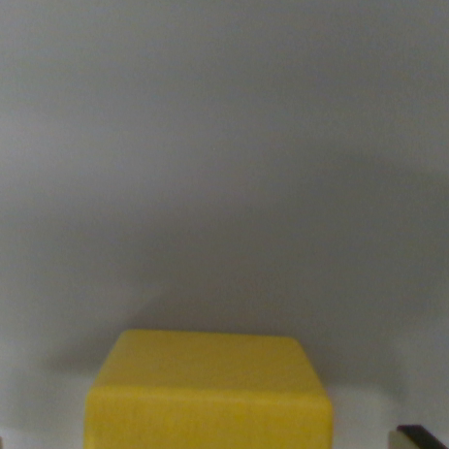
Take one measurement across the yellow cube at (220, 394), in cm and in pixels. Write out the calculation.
Real span ~ 4.2 cm
Edge pixels: (87, 394), (326, 394)
Apparent span = 326 - 87 = 239 px
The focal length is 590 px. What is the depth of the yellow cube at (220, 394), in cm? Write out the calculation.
Distance = focal length * real span / apparent span = 590 * 4.2 / 239 = 10.4 cm
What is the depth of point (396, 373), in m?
0.143
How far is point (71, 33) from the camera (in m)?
0.137
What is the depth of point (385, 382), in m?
0.144
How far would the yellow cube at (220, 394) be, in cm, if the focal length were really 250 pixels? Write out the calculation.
Distance = focal length * real span / apparent span = 250 * 4.2 / 239 = 4.4 cm
